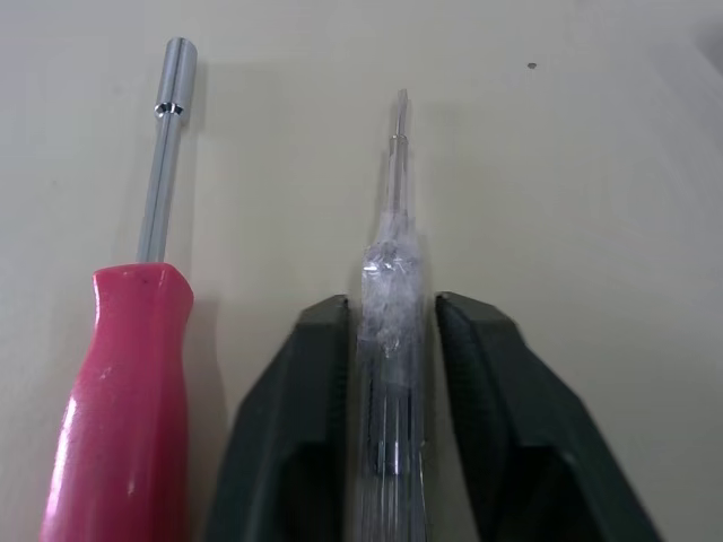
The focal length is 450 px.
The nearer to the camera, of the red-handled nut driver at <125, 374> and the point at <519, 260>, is the red-handled nut driver at <125, 374>.
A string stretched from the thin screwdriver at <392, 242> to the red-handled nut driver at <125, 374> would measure six centimetres.
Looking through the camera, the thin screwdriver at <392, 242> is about eleven centimetres away.
